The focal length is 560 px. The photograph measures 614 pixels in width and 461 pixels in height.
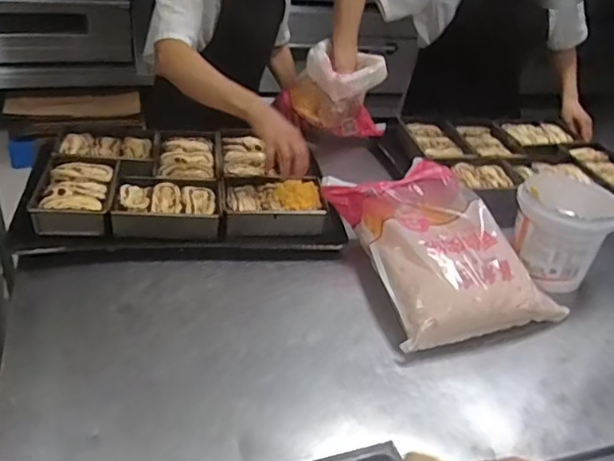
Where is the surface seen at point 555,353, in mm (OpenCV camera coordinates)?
(388, 191, 898)

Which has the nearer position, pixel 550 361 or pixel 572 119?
pixel 550 361

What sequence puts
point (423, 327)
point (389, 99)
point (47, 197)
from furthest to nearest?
point (389, 99) → point (47, 197) → point (423, 327)

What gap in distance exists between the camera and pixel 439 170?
1.04 metres

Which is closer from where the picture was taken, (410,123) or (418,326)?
(418,326)

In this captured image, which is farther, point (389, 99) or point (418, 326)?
point (389, 99)

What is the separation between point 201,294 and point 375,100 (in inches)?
54.09

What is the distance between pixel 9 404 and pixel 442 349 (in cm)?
61.7

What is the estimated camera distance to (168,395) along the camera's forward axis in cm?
72.8

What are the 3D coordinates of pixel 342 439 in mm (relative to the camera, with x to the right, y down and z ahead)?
(45, 270, 733)

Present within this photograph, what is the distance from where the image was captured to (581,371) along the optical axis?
869 mm

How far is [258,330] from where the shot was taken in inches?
33.23

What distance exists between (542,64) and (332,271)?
0.94 meters

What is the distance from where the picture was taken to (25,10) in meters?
2.38

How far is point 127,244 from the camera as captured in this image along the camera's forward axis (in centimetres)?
94.6

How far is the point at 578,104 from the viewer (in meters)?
1.53

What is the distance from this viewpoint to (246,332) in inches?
32.79

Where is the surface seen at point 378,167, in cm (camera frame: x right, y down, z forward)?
(16.5, -14.6, 130.6)

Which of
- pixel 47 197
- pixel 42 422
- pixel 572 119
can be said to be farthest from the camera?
pixel 572 119

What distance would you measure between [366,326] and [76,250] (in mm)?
488

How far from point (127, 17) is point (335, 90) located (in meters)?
1.69

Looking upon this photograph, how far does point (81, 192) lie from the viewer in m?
1.00

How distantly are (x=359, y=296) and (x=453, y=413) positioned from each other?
24.5 centimetres
